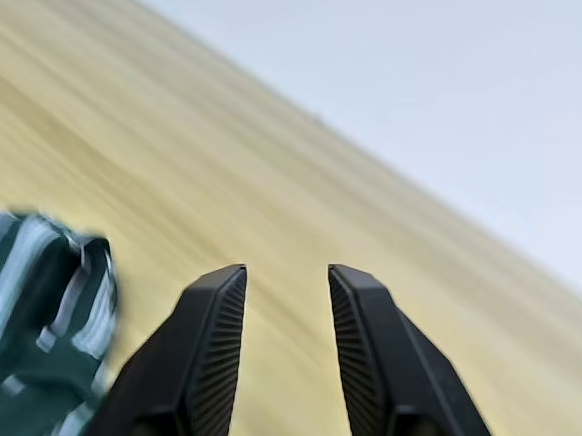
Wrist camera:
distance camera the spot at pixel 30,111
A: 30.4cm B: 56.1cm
A
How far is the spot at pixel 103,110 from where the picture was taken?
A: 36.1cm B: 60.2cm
A
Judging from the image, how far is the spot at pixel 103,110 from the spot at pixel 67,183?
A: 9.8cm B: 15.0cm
B
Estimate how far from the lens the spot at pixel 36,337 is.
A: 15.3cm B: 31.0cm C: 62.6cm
A
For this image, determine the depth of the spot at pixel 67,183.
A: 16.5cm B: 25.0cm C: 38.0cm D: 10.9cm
B
